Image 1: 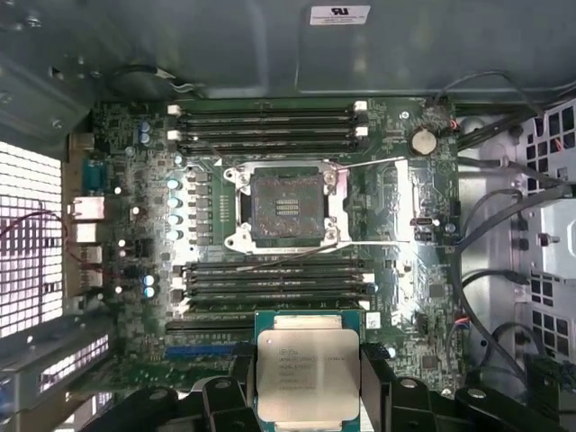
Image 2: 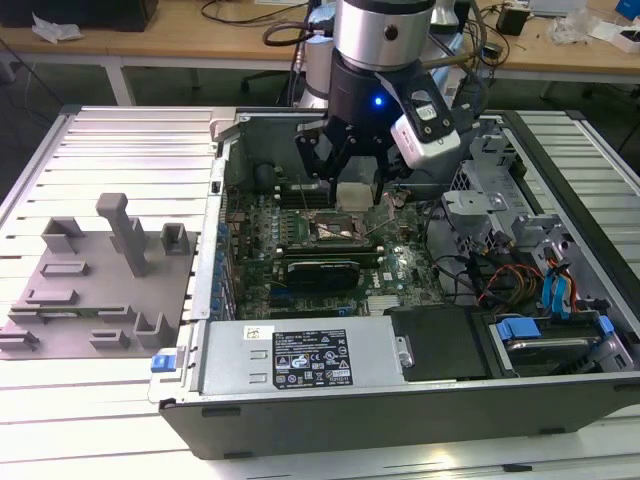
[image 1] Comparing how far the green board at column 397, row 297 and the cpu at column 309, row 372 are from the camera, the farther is the green board.
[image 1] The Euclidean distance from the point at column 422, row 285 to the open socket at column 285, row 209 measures 13.0 cm.
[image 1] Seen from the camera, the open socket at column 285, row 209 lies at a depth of 29.1 cm.
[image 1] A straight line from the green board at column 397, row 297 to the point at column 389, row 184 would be 9.3 cm long.
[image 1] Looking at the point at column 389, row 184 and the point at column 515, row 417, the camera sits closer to the point at column 515, row 417.
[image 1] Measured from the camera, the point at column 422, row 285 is 29.4 cm away.
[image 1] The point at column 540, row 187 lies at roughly 28.8 cm from the camera.
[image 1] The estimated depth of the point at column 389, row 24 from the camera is 19.6 cm.
